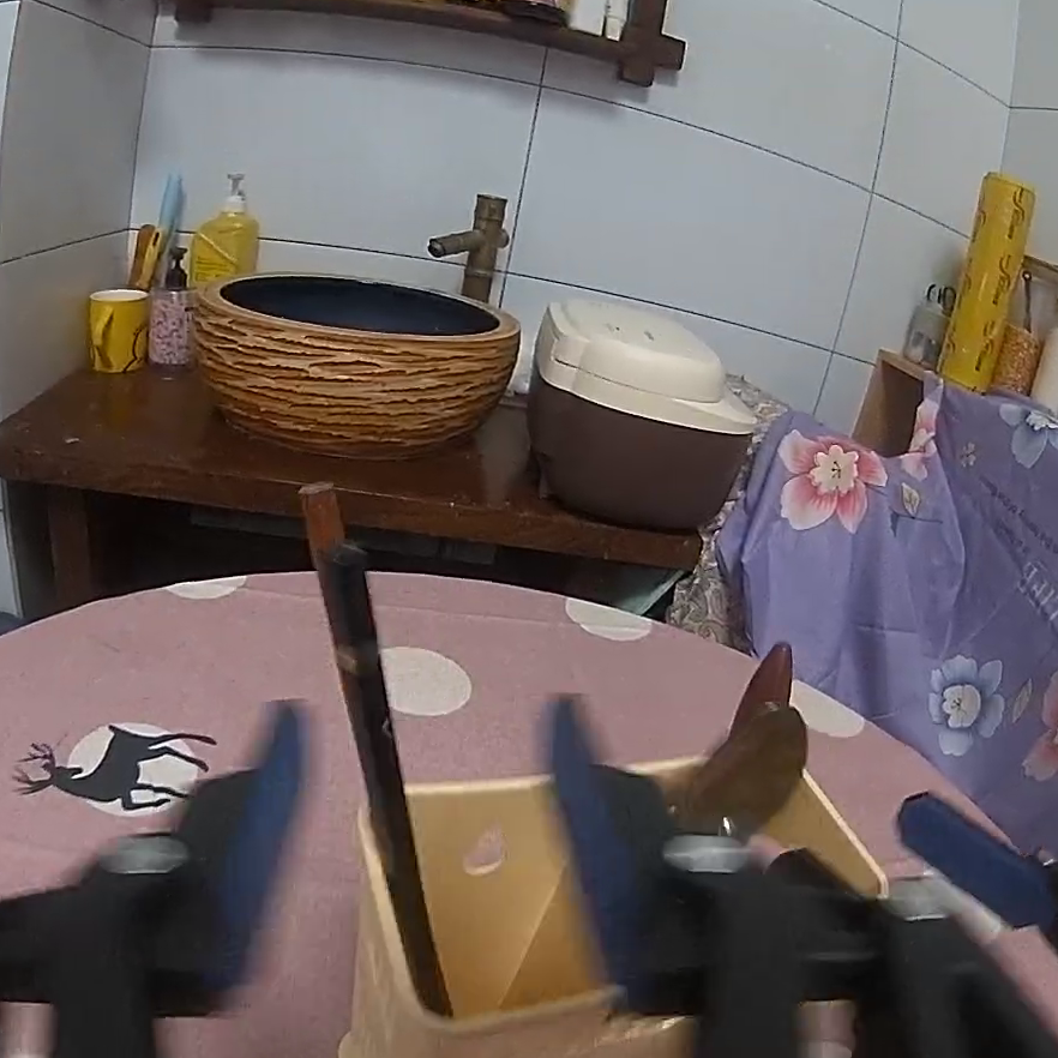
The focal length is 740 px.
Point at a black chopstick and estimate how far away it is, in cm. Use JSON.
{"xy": [341, 575], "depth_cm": 15.5}
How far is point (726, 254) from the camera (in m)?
1.06
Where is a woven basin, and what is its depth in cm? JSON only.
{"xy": [328, 364], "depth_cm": 69.5}
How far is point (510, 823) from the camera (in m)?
0.20
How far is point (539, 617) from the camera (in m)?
0.56
